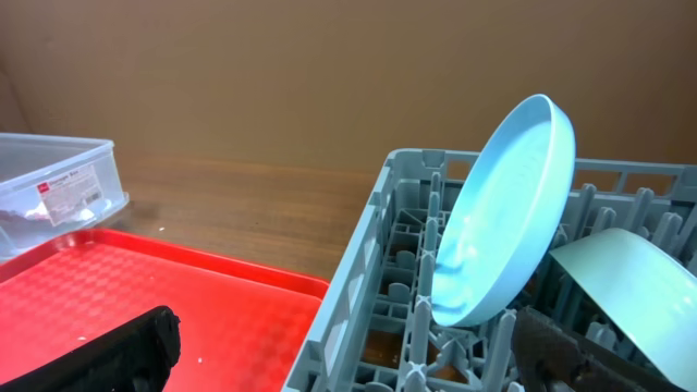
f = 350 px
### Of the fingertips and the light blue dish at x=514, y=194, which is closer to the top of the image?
The light blue dish at x=514, y=194.

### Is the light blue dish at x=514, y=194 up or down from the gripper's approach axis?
Down.

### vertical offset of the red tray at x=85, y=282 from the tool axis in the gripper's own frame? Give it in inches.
Down: 7.2 in.

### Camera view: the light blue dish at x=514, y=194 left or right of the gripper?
Right.

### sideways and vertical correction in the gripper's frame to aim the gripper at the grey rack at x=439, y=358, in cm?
Right: 7.2 cm, down: 15.7 cm.

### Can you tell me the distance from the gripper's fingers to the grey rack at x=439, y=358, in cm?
21.2 cm.

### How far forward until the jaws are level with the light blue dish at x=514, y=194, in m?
0.195 m.

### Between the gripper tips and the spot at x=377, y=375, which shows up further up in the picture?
The gripper tips.

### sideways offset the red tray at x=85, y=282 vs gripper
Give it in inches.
Left: 11.6 in.

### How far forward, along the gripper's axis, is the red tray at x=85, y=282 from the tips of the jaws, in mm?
246 mm.

